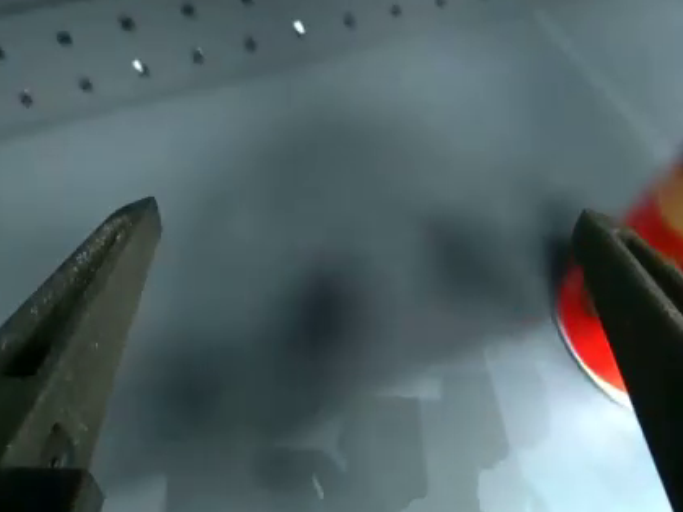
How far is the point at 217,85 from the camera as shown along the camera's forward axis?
237 mm

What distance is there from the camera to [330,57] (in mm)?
249

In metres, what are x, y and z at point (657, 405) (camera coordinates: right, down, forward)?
(0.054, 0.025, 0.091)

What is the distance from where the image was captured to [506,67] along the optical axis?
254mm

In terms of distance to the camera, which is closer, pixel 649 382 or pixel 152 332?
pixel 649 382

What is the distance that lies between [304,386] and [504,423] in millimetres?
66

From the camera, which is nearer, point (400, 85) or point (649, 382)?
point (649, 382)

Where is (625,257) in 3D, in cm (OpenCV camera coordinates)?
(5.4, 0.0, 10.2)

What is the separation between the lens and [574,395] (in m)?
0.18

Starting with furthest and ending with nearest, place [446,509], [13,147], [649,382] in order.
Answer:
[13,147]
[446,509]
[649,382]

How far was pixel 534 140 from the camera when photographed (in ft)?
0.76

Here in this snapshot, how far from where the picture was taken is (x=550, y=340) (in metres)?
0.19

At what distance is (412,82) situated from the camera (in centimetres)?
24.5

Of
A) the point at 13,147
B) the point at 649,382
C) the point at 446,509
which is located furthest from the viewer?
the point at 13,147

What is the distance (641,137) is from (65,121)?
0.25m

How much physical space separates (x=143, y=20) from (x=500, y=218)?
165 millimetres

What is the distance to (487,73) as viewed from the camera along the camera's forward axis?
0.825 feet

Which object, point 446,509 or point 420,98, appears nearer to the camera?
point 446,509

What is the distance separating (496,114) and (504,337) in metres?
0.11

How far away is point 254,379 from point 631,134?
19.6 centimetres

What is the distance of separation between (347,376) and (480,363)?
0.150ft

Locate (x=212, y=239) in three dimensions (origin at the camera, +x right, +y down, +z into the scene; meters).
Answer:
(-0.049, -0.006, 0.197)

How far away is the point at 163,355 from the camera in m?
0.17
